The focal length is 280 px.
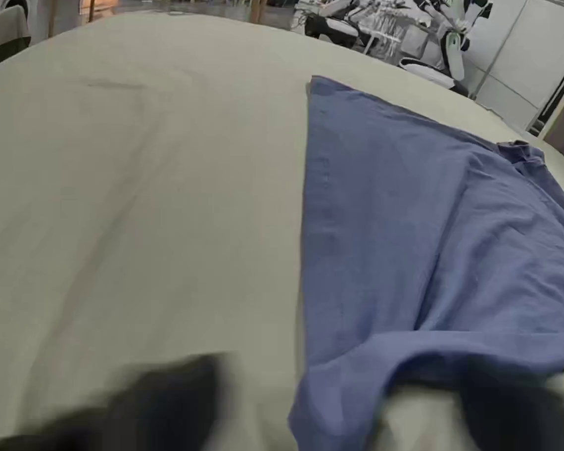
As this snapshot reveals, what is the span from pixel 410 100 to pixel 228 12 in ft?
17.954

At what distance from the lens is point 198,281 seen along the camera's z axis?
0.145 m

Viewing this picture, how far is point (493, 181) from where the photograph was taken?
308mm

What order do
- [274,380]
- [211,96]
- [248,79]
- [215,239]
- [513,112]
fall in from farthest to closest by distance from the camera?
[513,112] > [248,79] > [211,96] > [215,239] > [274,380]

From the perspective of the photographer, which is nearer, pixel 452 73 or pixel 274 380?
pixel 274 380

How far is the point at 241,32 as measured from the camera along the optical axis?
663 mm

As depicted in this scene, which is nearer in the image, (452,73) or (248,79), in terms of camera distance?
(248,79)

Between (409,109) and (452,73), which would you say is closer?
(409,109)

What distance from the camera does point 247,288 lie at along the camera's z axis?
0.148 meters

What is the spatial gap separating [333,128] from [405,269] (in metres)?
0.190

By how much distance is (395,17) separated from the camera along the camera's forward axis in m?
3.129

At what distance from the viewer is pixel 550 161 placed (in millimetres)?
660

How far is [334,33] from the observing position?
117.62 inches

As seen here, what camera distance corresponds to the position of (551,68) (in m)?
1.555

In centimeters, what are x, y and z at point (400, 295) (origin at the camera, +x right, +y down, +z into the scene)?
(7.0, 4.2, 15.4)

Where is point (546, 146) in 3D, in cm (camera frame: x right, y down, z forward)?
(118.4, -38.5, 85.0)

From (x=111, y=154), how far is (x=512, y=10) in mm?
4120

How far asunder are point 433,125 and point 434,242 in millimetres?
303

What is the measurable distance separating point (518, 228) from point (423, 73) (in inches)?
96.36

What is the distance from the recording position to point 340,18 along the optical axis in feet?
10.219

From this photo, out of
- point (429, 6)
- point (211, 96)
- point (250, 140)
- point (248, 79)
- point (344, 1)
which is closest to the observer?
point (250, 140)

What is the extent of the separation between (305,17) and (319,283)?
13.328ft

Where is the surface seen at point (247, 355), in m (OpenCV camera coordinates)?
(-0.018, 0.060, 0.122)
